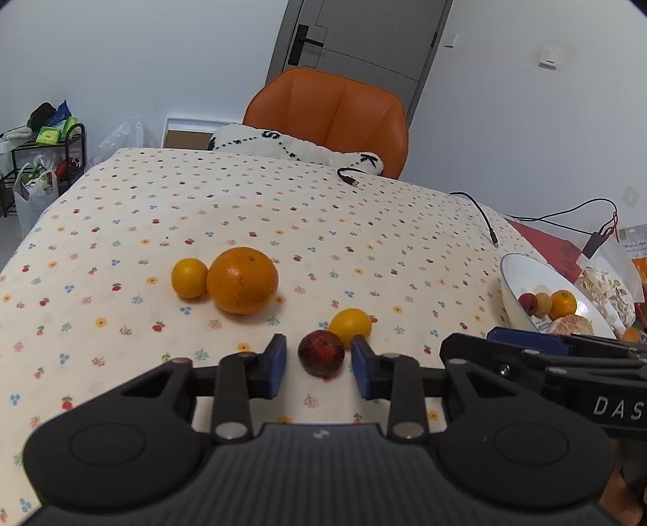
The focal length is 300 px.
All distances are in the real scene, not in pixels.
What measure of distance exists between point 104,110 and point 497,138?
77.06 inches

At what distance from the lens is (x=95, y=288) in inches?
6.25

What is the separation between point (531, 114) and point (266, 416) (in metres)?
1.320

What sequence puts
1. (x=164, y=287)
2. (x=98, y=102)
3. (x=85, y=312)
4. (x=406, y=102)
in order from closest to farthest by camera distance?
(x=85, y=312), (x=164, y=287), (x=98, y=102), (x=406, y=102)

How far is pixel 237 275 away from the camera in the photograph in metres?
0.165

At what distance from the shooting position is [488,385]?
0.078 meters

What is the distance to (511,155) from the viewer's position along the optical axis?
1.007m

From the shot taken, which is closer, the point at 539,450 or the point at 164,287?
the point at 539,450

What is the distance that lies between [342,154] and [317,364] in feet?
2.422

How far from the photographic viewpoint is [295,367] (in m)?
0.164

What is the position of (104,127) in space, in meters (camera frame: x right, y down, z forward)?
(-1.204, -0.760, 1.217)

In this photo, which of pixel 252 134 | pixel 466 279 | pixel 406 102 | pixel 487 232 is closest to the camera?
pixel 466 279

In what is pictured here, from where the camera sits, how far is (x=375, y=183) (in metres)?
0.469

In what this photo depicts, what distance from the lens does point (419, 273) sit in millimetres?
281

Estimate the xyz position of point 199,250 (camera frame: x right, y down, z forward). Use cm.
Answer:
(-9.7, -1.0, 22.2)

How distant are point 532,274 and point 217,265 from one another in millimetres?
351

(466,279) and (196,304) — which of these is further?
(466,279)

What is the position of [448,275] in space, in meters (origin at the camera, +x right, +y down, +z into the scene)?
(0.130, 0.013, 0.295)

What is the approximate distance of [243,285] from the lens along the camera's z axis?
0.539ft

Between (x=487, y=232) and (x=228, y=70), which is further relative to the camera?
(x=228, y=70)

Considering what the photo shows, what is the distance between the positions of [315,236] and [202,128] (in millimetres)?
1423

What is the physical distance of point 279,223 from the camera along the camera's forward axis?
288 mm

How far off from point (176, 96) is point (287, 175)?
1362 millimetres
